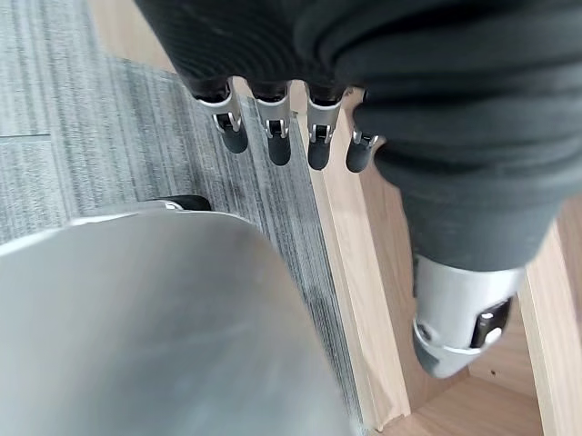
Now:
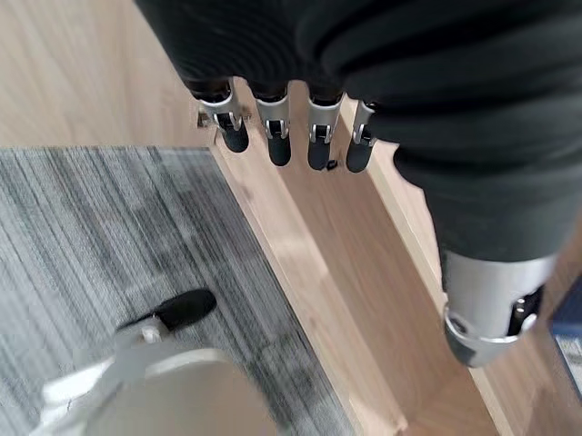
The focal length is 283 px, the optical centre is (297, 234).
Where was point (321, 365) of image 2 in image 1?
[344, 336]
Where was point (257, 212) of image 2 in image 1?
[328, 181]
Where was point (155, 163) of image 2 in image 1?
[252, 116]
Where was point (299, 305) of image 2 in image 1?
[342, 274]
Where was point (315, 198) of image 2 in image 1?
[377, 185]
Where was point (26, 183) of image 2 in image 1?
[148, 101]
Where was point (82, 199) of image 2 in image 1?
[188, 128]
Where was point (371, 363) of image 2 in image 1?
[391, 344]
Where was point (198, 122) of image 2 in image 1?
hidden
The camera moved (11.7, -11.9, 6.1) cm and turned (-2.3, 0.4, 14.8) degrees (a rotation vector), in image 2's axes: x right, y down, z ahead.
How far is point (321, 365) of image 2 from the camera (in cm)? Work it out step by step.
In image 1: (344, 336)
Lens distortion: small
Without the rotation = (344, 336) rotated by (2.3, -0.4, -14.8) degrees = (364, 308)
Disparity in y = 308 - 365 = -57 px
Pixels from centre = 308 - 234 = 74 px
Depth = (focal length * move down - pixels from centre * move ahead) / disparity = (283 * (-11.9) - 74 * 6.1) / (-57) = (-3367.7 - 451.4) / (-57) = -3819.1 / (-57) = 67.0 cm
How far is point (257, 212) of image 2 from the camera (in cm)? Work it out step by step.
In image 1: (328, 181)
Lens distortion: small
Without the rotation = (328, 181) rotated by (2.3, -0.4, -14.8) degrees = (310, 163)
Disparity in x = 310 - 257 = 53 px
Pixels from centre = 310 - 297 = 13 px
Depth = (focal length * move right - pixels from centre * move ahead) / disparity = (283 * 11.7 - 13 * 6.1) / 53 = (3311.1 - 79.3) / 53 = 3231.8 / 53 = 61.0 cm
